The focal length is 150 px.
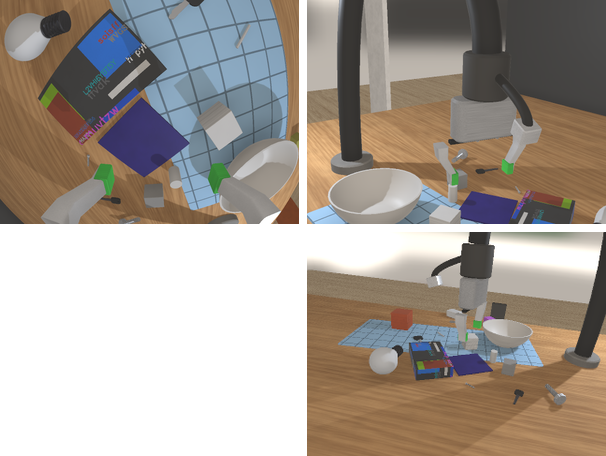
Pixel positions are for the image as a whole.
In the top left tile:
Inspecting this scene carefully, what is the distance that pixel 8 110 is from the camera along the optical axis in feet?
0.621

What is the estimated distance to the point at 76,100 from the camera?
150 mm

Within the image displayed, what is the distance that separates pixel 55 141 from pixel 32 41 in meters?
0.155

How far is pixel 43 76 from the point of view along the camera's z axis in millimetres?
169

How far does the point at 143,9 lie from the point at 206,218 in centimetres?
41.2

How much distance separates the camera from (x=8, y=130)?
205mm

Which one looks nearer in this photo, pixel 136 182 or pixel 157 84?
pixel 157 84

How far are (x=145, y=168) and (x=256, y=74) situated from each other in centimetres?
20.4

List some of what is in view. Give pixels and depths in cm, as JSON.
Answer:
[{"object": "tile", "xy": [143, 139], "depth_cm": 19.4}, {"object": "bolt", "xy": [88, 159], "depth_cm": 21.0}, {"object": "cap", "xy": [175, 177], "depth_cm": 18.9}, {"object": "box", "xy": [99, 77], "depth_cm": 14.1}, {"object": "cube", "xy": [220, 124], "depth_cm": 14.8}, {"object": "bowl", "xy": [263, 167], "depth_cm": 21.0}]

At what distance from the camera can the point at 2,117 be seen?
0.640 feet

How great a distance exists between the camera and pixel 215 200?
248 millimetres

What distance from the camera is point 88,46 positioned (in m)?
0.130

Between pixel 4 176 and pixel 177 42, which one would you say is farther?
pixel 4 176

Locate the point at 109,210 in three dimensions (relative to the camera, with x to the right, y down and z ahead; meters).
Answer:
(-0.085, 0.208, 0.264)

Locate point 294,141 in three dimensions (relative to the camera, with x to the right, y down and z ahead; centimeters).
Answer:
(26.8, 5.5, 18.2)

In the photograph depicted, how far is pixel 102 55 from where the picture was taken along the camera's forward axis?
0.133 m

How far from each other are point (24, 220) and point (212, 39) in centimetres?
90.4

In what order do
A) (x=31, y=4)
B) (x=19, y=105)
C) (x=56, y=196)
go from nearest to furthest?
(x=31, y=4)
(x=19, y=105)
(x=56, y=196)
